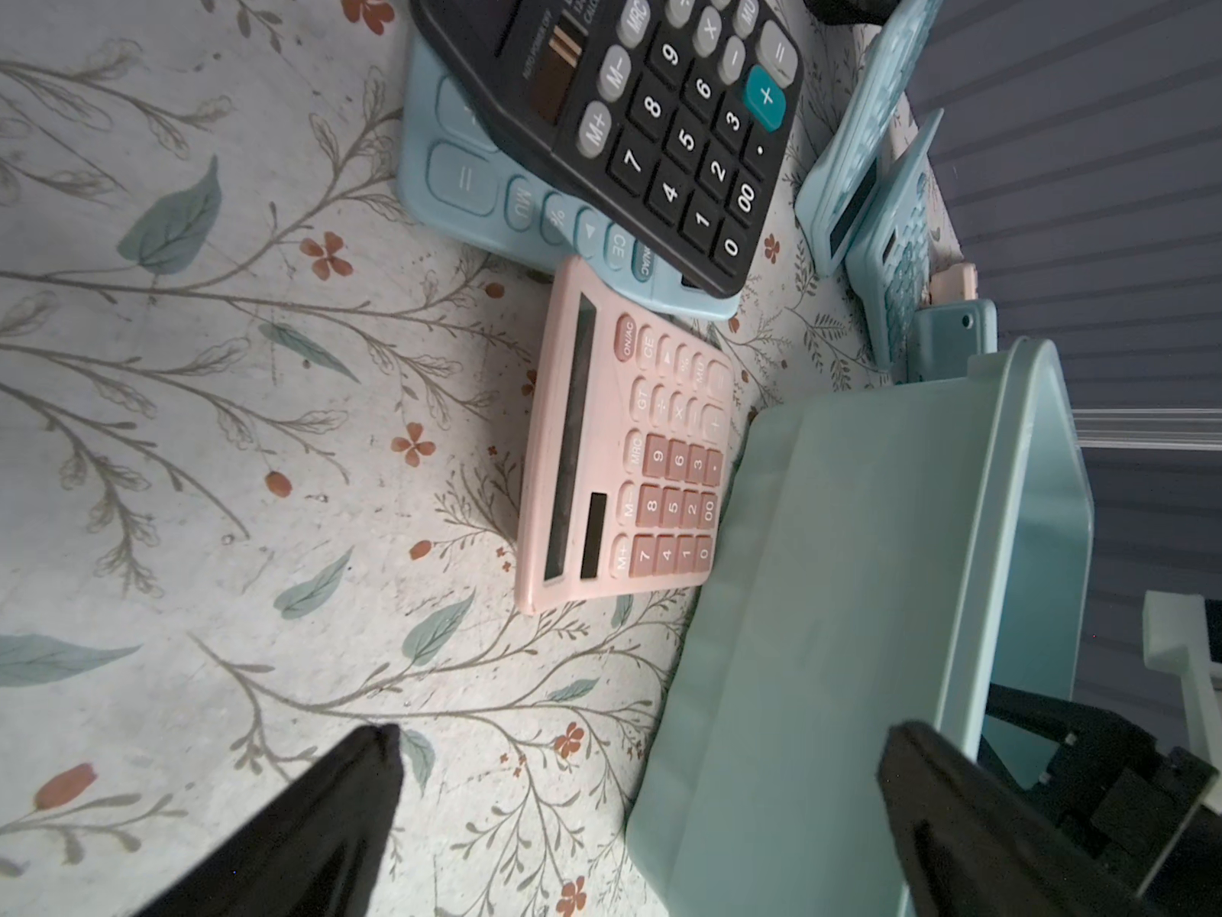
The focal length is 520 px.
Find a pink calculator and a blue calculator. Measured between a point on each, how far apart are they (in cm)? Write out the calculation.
Pink calculator: at (632, 403), depth ≈ 22.2 cm
Blue calculator: at (469, 192), depth ≈ 17.7 cm
Difference across the image ≈ 8.4 cm
Depth difference = 22.2 - 17.7 = 4.5 cm
Straight-line distance = sqrt(difference across the image^2 + depth difference^2) = sqrt(8.4^2 + 4.5^2) = 9.5 cm
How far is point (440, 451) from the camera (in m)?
0.191
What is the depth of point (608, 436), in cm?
21.1
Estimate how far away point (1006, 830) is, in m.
0.068
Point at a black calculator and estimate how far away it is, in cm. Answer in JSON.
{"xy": [637, 100], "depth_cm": 18.0}
